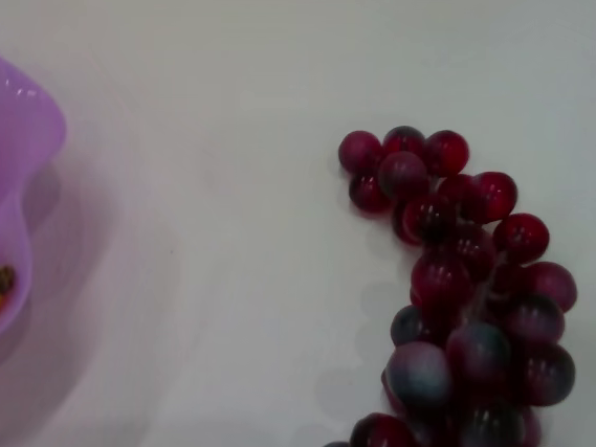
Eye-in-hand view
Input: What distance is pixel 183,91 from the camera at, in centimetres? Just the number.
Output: 34.8
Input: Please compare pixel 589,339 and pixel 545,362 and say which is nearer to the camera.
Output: pixel 545,362
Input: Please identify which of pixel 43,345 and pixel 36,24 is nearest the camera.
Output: pixel 43,345
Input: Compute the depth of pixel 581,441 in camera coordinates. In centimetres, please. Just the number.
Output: 26.6
